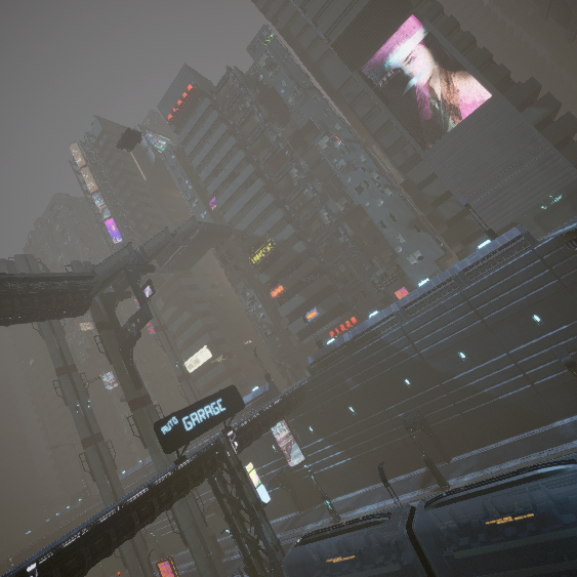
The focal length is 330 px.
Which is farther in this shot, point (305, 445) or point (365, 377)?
point (305, 445)

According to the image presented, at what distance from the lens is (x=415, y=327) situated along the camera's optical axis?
30.6 m

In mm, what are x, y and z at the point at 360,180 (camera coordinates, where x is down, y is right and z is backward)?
(-14716, 9729, -44934)

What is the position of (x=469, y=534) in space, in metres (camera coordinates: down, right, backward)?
(10.97, 8.06, -15.02)

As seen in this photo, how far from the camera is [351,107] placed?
46.8 meters

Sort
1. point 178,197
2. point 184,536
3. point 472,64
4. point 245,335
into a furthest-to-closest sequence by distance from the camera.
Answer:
point 178,197
point 245,335
point 472,64
point 184,536

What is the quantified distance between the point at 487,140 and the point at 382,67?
3049 centimetres

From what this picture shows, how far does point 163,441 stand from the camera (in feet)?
64.1

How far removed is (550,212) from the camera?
3426 cm

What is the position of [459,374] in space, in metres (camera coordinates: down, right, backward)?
(7.53, 14.91, -29.23)

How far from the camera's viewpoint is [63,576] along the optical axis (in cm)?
1505

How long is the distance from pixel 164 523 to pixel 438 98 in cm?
8102

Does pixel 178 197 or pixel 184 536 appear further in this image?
pixel 178 197

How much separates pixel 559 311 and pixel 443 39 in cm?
3275

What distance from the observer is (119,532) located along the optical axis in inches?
689

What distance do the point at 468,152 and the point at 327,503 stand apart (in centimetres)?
3963

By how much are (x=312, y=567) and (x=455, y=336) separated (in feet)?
66.8

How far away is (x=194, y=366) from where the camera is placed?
61015mm

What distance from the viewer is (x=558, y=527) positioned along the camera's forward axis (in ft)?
42.6

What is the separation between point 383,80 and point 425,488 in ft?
189

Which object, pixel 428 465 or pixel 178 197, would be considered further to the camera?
pixel 178 197

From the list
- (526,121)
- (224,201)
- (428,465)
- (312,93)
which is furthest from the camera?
(224,201)

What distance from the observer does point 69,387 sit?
1516 inches
